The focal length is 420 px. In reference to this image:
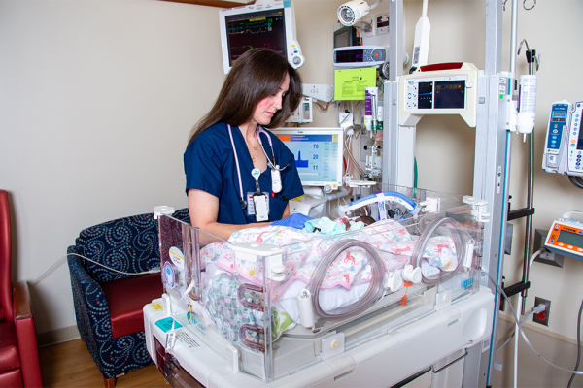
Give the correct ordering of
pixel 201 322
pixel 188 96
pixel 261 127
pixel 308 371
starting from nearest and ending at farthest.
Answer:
1. pixel 308 371
2. pixel 201 322
3. pixel 261 127
4. pixel 188 96

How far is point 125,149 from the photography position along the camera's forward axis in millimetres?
2807

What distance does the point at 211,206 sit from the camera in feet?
4.69

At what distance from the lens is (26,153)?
99.1 inches

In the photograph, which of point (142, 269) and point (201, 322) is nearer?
point (201, 322)

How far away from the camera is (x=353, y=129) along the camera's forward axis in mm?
3062

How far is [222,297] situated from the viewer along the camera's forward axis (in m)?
0.95

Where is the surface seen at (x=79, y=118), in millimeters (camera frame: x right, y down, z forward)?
(-1326, -470, 2641)

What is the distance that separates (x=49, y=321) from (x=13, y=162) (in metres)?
1.02

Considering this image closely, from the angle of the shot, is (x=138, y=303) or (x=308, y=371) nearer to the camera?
(x=308, y=371)

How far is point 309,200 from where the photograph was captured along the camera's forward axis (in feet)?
9.04

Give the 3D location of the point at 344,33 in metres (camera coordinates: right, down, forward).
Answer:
(0.36, -1.08, 2.84)

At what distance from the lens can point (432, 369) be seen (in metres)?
1.28

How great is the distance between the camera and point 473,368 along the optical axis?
5.13 feet

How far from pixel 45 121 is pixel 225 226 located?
6.02 feet

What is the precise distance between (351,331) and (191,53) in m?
2.48

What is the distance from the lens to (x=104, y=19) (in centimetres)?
265

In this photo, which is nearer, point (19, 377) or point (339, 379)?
point (339, 379)

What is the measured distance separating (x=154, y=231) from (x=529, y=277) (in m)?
2.14

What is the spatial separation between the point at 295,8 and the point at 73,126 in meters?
1.78

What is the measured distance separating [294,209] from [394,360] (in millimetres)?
1594

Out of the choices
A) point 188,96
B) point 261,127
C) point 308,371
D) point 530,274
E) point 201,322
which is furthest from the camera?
point 188,96

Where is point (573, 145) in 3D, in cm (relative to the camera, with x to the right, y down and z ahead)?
(110, -19, 165)
